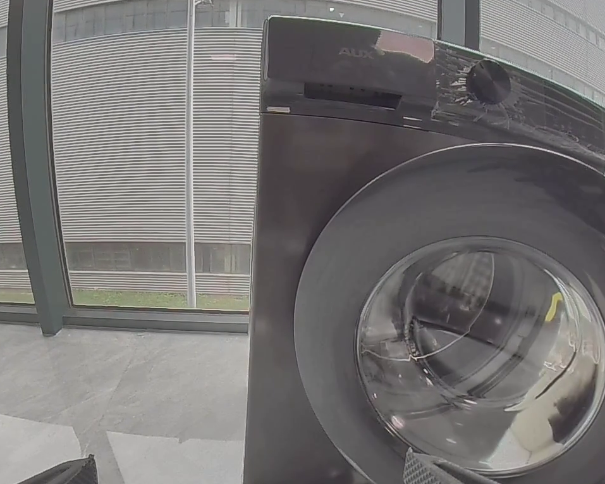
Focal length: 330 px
The estimated depth of the spot at (74, 243) from the camera is 1.102 meters.
When the spot at (265, 357) and the spot at (145, 3) are compared by distance to the camera, the closer is the spot at (265, 357).
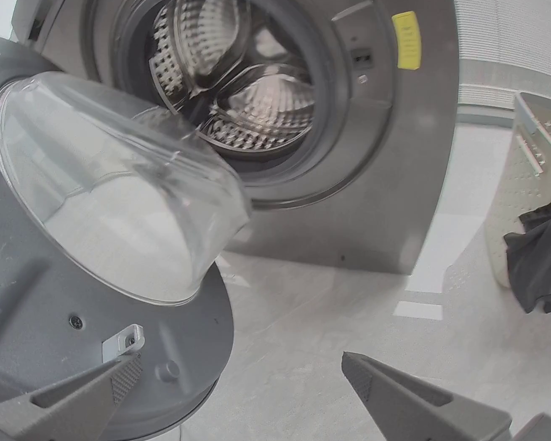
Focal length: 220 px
The estimated depth of the spot at (334, 110) from the camera is 0.247 meters.
When the spot at (238, 70) and the spot at (418, 176) are compared by distance to the camera, the closer is the spot at (418, 176).
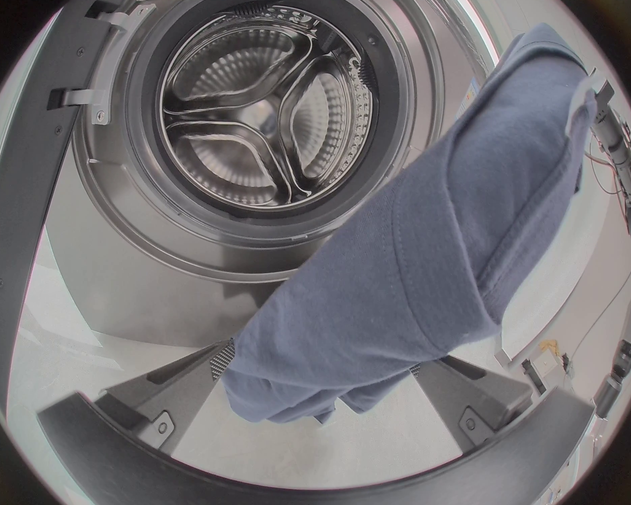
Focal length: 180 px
The estimated depth of the spot at (225, 276) from the camera is 0.222 meters.
When the spot at (191, 298) and the spot at (189, 340) are compared by distance to the camera, the closer is the spot at (191, 298).
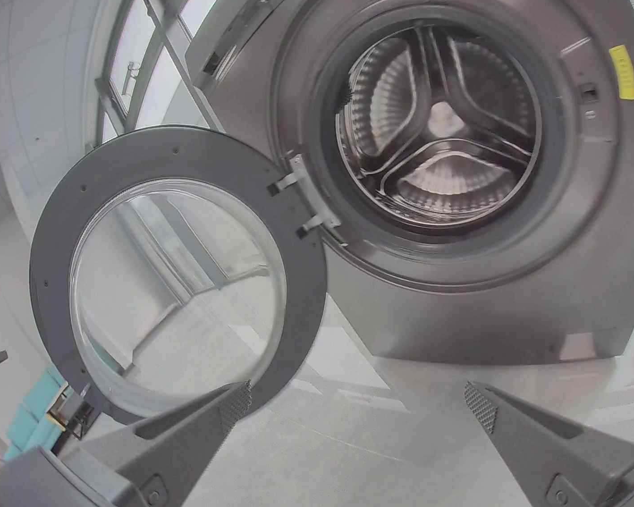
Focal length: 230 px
The estimated depth of the spot at (221, 72) from the camera is 0.317 meters.
